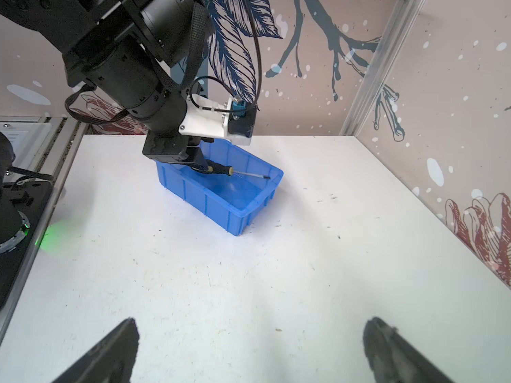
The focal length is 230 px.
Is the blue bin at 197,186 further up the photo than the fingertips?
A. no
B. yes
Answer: B
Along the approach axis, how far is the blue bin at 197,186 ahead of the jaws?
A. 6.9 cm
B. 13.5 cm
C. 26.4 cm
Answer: C
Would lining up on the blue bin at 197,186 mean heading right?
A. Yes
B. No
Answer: B
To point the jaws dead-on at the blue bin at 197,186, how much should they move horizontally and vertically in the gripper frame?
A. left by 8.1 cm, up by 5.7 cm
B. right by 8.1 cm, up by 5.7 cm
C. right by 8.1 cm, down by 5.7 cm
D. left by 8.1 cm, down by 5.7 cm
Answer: D
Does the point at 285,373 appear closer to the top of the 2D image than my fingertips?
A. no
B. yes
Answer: A
